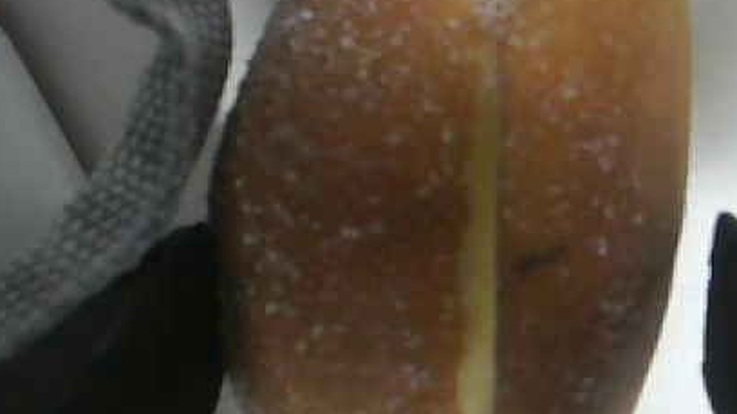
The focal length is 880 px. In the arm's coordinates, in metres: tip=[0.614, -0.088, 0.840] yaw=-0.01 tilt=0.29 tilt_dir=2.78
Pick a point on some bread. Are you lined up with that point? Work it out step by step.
Bread: at (450, 190)
Going straight down, the gripper lands at: (463, 284)
Offset right in the picture: about 0.003 m
Offset up in the picture: about 0.022 m
Picture right, in the arm's axes = (cos(yaw), sin(yaw)) = (cos(-0.01), sin(-0.01)) = (1.000, -0.010)
Picture up, in the arm's axes = (-sin(yaw), cos(yaw)) = (0.010, 1.000)
Move = offset right * picture right + offset up * picture up = 0.003 * (1.000, -0.010) + 0.022 * (0.010, 1.000) = (0.003, 0.022) m
Goal = tip + move = (0.614, -0.088) + (0.003, 0.022) = (0.617, -0.066) m
Length of the move = sqrt(0.003^2 + 0.022^2) = 0.022 m
Lined up (within 0.02 m)? 0.022 >= 0.02, so no
